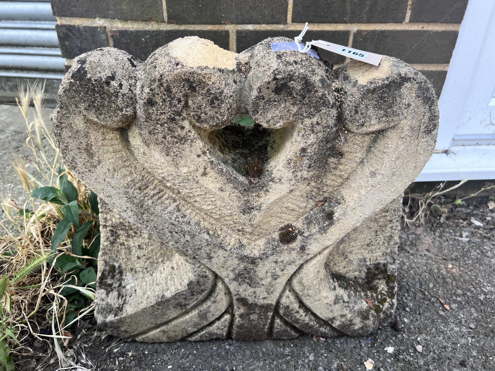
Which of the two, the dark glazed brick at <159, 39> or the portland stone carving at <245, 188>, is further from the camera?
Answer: The dark glazed brick.
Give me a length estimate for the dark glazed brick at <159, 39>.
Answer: About 21.5 cm.
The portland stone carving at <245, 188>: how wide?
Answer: About 49.1 cm.
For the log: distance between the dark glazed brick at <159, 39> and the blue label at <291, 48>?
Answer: About 37.6 cm.
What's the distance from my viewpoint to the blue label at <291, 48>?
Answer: About 71.2 cm.
